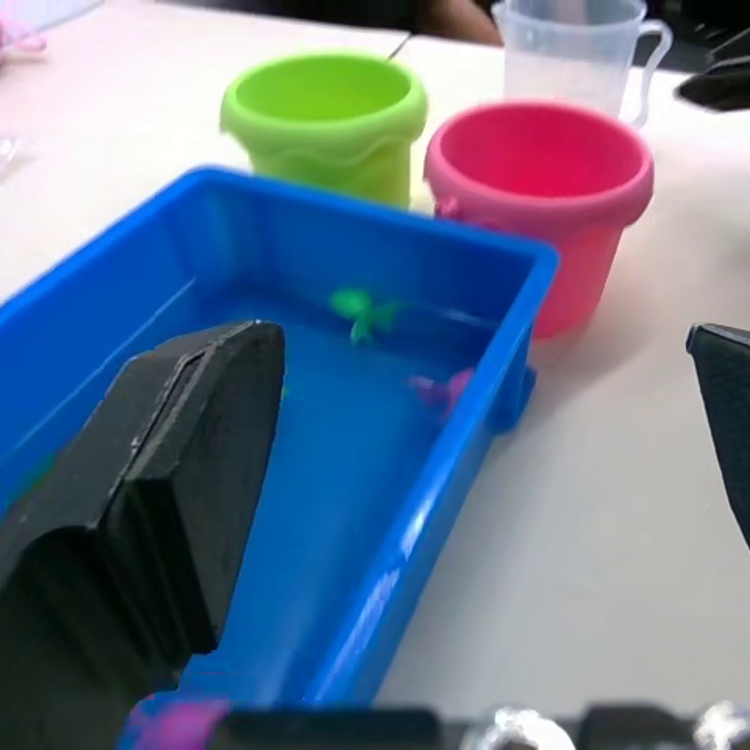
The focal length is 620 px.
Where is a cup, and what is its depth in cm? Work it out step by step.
Position in the image: (327, 136)
Edges: (225, 94), (415, 138)
Apparent size = sqrt((415 - 225)^2 + (138 - 94)^2) = 195 px
Actual size ≈ 10.5 cm
Depth = focal length * actual size / apparent size = 620 * 10.5 / 195 = 33.4 cm
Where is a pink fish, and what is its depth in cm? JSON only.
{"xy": [435, 394], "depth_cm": 29.3}
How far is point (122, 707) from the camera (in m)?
0.061
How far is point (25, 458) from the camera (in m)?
0.238
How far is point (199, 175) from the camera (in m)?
0.301
